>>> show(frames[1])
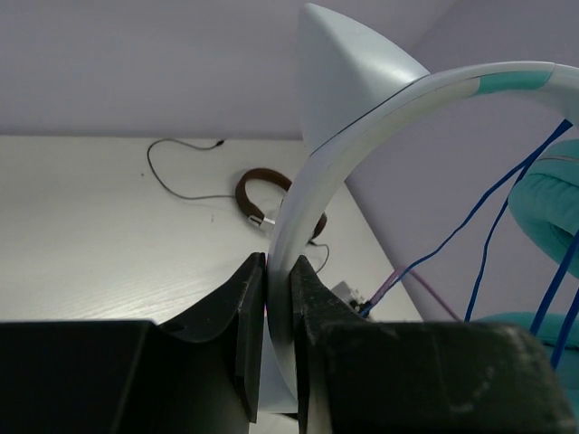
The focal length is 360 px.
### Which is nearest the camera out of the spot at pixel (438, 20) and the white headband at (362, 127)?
the white headband at (362, 127)

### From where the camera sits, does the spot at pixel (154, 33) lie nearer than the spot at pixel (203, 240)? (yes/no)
yes

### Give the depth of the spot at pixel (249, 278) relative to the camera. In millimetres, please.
112 millimetres

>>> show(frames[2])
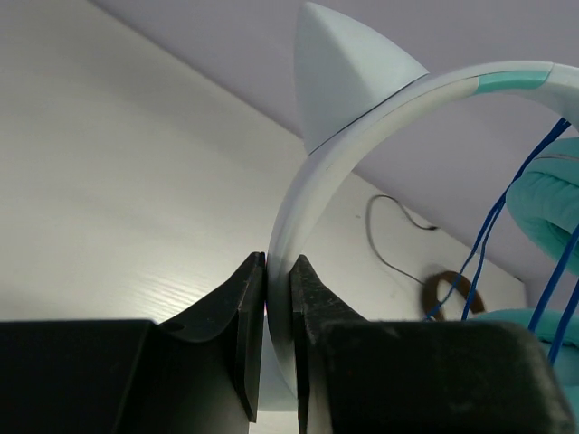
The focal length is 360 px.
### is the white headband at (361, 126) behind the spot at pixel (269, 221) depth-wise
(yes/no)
no

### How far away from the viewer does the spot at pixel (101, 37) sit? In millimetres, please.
447 millimetres

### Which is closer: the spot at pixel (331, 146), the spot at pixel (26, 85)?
the spot at pixel (331, 146)

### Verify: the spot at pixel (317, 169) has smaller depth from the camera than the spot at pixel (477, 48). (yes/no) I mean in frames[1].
yes

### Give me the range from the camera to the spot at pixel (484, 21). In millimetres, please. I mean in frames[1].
706 millimetres

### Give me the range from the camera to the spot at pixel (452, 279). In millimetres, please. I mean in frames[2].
683 millimetres

